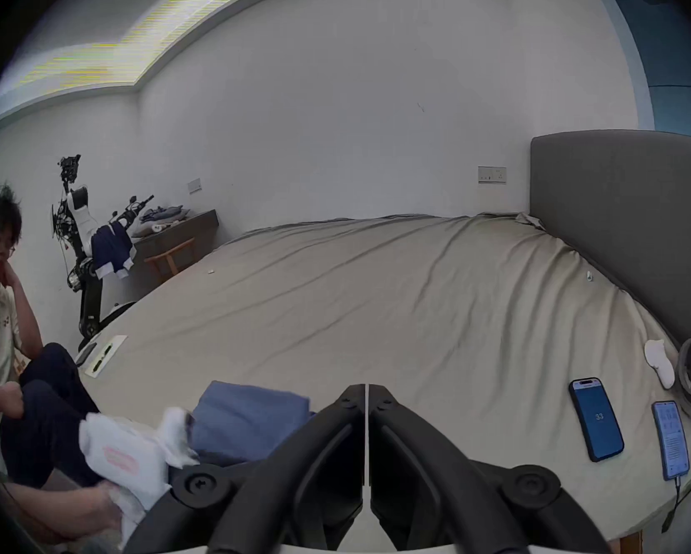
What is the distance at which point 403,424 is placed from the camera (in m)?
0.069

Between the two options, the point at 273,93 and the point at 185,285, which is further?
the point at 273,93

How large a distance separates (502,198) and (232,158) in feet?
6.052

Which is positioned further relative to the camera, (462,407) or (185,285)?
(185,285)

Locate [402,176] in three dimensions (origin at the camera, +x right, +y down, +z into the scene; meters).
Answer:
(0.326, -0.598, 1.295)

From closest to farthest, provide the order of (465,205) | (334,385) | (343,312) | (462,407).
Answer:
(462,407) → (334,385) → (343,312) → (465,205)

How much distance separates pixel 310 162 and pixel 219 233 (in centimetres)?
102.5

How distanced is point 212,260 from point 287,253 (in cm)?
53.1

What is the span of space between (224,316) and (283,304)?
0.187 metres

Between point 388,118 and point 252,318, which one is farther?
point 388,118

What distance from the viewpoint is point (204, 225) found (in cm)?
164.4

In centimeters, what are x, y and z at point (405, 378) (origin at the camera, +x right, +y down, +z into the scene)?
(9.7, 16.7, 35.9)

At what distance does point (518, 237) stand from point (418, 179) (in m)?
0.676

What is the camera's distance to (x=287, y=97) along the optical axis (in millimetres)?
1222

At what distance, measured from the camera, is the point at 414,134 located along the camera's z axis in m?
1.161

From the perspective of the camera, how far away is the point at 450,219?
1.206 m

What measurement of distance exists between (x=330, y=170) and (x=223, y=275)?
2.960 feet

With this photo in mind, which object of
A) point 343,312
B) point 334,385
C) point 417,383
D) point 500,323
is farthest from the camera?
point 343,312

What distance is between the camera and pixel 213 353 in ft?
1.601

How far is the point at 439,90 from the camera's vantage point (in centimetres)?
99.2

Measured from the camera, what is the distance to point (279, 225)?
1.665 metres

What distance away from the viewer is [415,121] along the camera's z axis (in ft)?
3.680

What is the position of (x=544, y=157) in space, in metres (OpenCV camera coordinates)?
(0.983, -0.630, 0.810)
